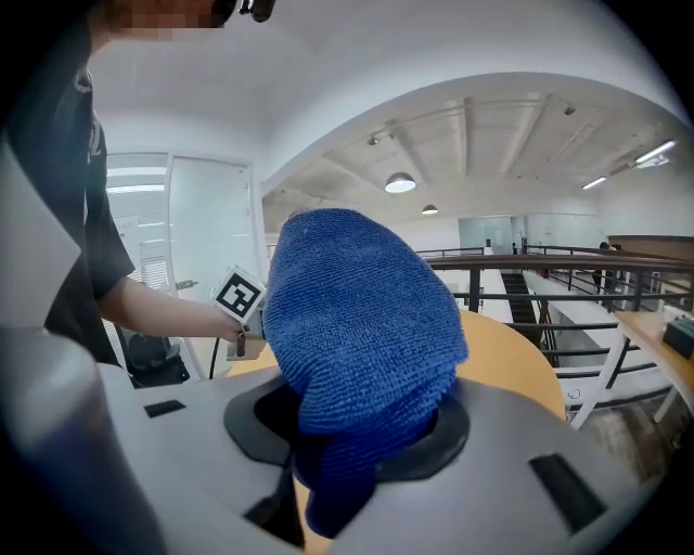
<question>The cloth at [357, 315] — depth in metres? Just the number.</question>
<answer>0.07</answer>
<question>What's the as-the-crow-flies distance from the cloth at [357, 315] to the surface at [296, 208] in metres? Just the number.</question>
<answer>5.01</answer>
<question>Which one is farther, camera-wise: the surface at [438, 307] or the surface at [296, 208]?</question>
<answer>surface at [296, 208]</answer>
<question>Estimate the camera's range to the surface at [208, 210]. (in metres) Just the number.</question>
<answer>1.37</answer>
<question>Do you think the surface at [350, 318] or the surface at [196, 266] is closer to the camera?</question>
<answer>surface at [350, 318]</answer>
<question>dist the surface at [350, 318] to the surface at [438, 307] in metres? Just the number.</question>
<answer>0.04</answer>
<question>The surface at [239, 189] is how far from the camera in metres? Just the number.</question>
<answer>1.59</answer>
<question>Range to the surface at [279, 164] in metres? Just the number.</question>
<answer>1.57</answer>
